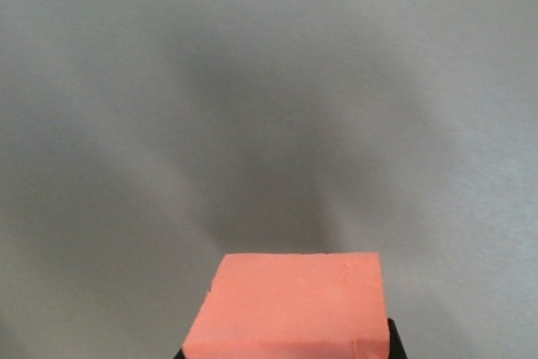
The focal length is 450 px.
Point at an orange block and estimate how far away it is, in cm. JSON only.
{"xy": [286, 346], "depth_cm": 12.2}
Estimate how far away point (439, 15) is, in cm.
24.3
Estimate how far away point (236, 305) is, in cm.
14.2
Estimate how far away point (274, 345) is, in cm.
12.2
